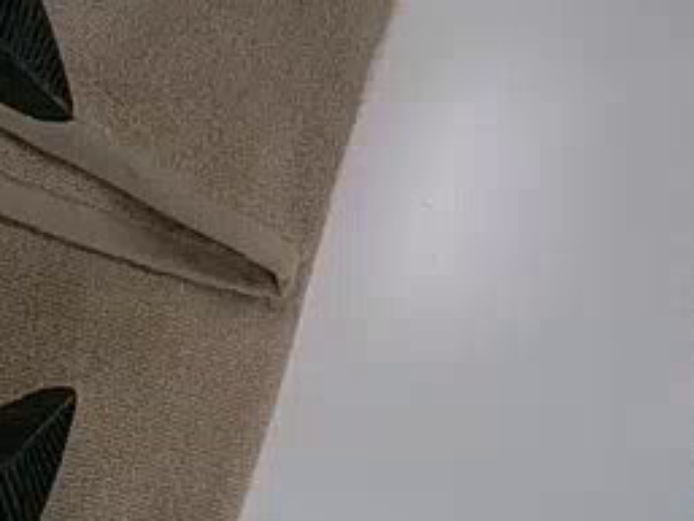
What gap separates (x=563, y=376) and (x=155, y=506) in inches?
10.21

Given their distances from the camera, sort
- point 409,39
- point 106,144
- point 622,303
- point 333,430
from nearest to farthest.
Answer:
point 106,144 < point 333,430 < point 409,39 < point 622,303

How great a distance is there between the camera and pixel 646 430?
41.6 cm

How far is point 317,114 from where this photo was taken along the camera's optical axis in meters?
0.28

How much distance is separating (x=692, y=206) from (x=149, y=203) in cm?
44.4

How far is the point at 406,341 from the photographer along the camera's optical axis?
31.4 cm

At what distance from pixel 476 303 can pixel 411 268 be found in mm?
50

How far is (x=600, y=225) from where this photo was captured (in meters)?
0.42

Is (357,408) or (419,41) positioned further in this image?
(419,41)

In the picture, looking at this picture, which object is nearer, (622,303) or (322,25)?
(322,25)

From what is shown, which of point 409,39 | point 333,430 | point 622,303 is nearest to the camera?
point 333,430

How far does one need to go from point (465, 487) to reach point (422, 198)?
0.16 m

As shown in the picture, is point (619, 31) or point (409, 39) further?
point (619, 31)

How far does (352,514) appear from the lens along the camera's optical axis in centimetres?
28.2

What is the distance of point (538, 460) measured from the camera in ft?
1.16

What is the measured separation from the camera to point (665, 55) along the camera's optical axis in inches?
19.95

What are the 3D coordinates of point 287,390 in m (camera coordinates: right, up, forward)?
(-0.028, -0.060, 0.272)

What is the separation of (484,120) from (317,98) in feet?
0.44

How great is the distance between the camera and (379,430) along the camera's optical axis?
297mm

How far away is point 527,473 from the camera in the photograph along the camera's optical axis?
13.72 inches

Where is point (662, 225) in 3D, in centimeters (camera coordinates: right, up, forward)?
(24.0, 2.7, 46.6)

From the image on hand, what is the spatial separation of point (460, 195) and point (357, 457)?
0.527 ft

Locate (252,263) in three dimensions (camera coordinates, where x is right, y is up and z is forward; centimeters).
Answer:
(-4.2, -0.1, 25.3)
